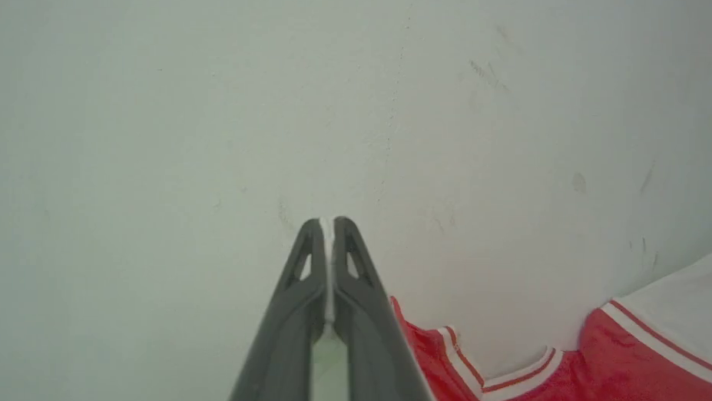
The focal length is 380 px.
1. How far back from the lens is the garment at (588, 400)? Tell me briefly.
29 centimetres, roughly.
2. How far back from the lens is the spot at (626, 291)? Tell me briefly.
31 centimetres, roughly.
3. How far back from the lens is the spot at (504, 78)? Tell me briefly.
24 centimetres, roughly.
4. How far back from the lens is the spot at (697, 65)? Tell me briefly.
27 centimetres, roughly.
5. How far back from the lens is the spot at (177, 41)? Tell me briefly.
19 centimetres, roughly.
6. How far back from the lens is the spot at (82, 391)? Tell me briefly.
23 centimetres, roughly.
7. What's the range from the camera to the spot at (115, 394)? Tell me briefly.
Close to 23 centimetres.
